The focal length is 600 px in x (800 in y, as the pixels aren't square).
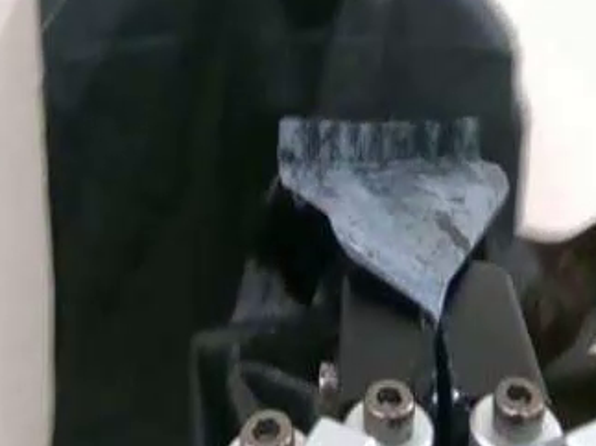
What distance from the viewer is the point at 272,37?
0.33 metres

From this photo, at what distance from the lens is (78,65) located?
30.0 cm

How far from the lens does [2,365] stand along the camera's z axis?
1.197ft

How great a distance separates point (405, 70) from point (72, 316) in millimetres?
214

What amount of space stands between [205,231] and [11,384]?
0.14 metres

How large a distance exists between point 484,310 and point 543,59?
407 mm

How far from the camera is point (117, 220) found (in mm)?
324

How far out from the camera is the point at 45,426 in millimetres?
382

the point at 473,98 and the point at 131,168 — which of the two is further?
the point at 473,98

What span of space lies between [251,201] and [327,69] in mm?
72

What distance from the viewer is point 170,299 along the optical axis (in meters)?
0.35

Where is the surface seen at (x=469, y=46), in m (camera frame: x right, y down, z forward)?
(0.109, -0.082, 0.369)

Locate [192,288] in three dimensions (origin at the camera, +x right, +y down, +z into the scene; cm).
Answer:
(-5.8, 2.8, 35.1)

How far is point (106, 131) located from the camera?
31.1 centimetres

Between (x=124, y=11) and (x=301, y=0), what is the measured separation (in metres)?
0.09

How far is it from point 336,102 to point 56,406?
205 millimetres

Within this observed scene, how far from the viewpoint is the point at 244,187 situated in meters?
0.35

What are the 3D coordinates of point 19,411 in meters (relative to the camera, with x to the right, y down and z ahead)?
(-0.164, 0.085, 0.374)

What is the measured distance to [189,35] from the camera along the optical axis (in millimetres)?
317
